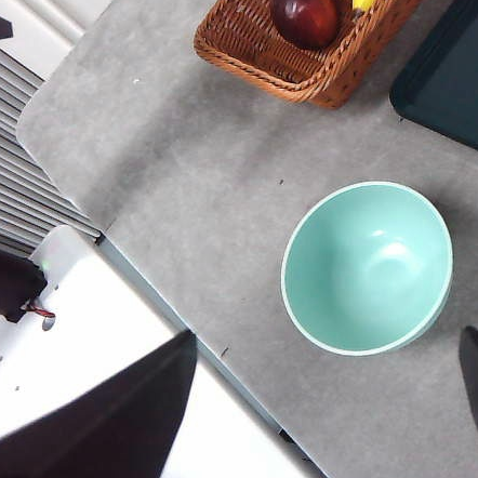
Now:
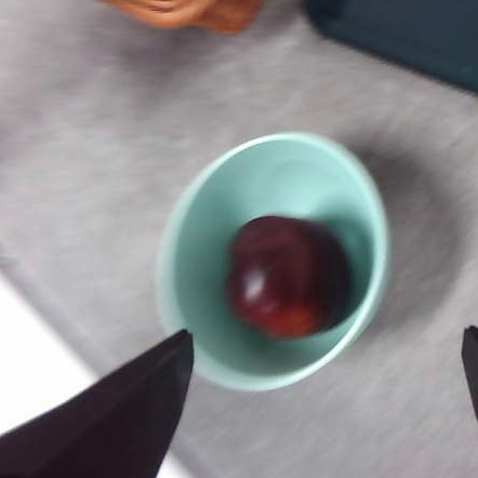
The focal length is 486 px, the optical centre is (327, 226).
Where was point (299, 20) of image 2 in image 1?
[384, 103]
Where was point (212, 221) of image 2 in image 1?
[316, 242]
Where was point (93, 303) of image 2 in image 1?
[203, 303]
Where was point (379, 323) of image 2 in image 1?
[439, 330]
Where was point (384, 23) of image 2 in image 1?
[454, 111]
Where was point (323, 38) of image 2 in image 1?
[403, 118]
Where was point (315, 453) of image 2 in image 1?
[381, 427]
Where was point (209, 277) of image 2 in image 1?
[309, 284]
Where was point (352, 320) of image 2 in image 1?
[418, 325]
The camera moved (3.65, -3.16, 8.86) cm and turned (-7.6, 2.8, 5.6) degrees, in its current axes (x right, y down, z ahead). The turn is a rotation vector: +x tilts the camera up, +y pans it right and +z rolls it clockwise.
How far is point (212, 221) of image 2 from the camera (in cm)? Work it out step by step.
In image 1: (316, 242)
Lens distortion: small
With the camera's turn undone = (316, 242) rotated by (7.6, -2.8, -5.6) degrees = (291, 180)
Shift in x = 291 − 212 = 79 px
Pixels from centre = 291 − 327 = -36 px
Depth = (focal length × move right − pixels from centre × move ahead) / shift = (486 × 3.65 − (-36) × 8.86) / 79 = (1773.9 − (-318.96)) / 79 = 2092.86 / 79 = 26.5 cm
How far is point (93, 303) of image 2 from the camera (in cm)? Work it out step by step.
In image 1: (203, 303)
Lens distortion: small
With the camera's turn undone = (203, 303) rotated by (7.6, -2.8, -5.6) degrees = (184, 251)
Shift in x = 184 − 93 = 91 px
Pixels from centre = 184 − 327 = -143 px
Depth = (focal length × move right − pixels from centre × move ahead) / shift = (486 × 3.65 − (-143) × 8.86) / 91 = (1773.9 − (-1266.98)) / 91 = 3040.88 / 91 = 33.4 cm
